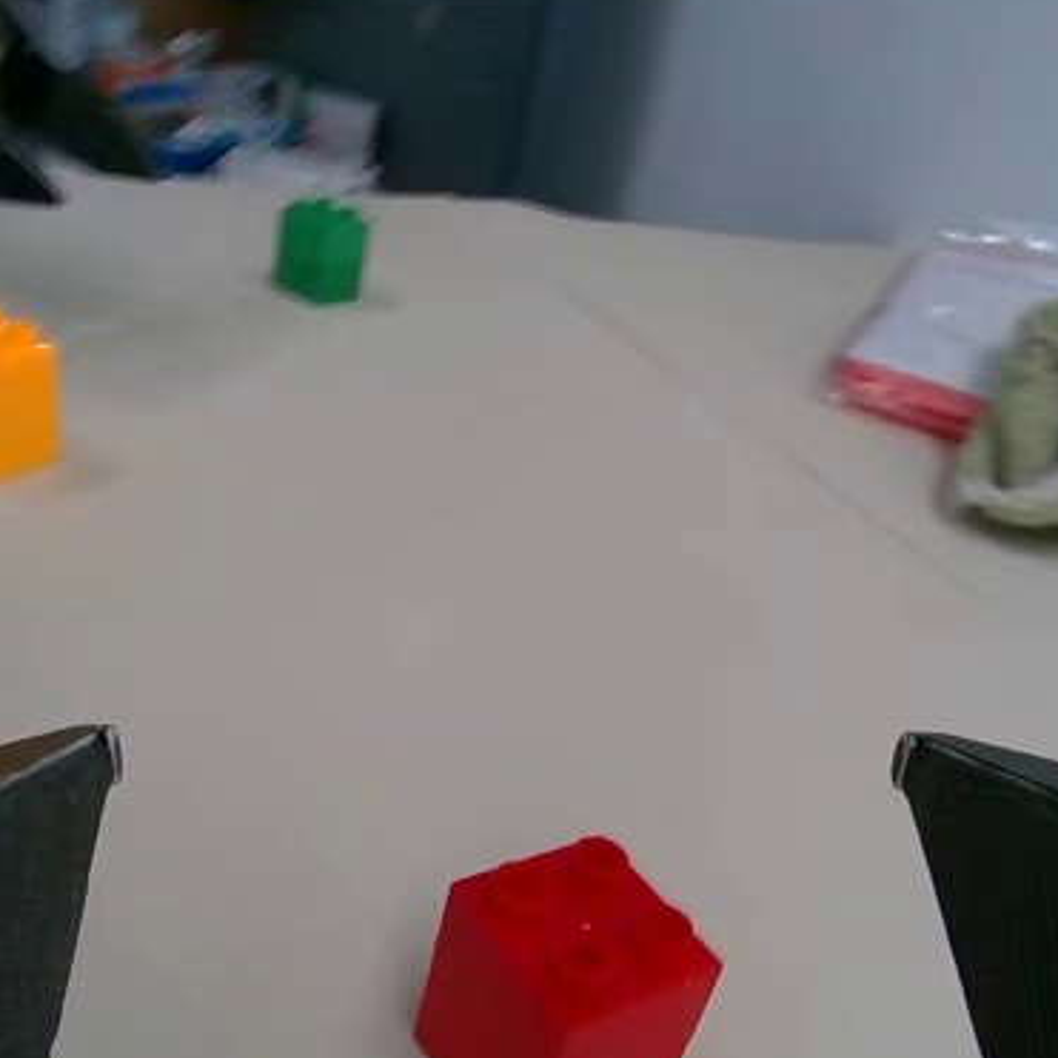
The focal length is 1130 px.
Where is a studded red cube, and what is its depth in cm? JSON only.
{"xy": [571, 982], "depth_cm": 16.2}
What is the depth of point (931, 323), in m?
0.582
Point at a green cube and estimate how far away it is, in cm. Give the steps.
Location: (323, 246)
Opposite edges: (315, 304), (328, 202)
Size in the image = √((328 - 315)² + (304 - 202)²) = 103 px
Actual size ≈ 4.6 cm
Distance from the camera = focal length × actual size / size in the image = 1130 × 4.6 / 103 = 50.5 cm
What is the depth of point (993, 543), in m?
0.431
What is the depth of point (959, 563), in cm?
40.8
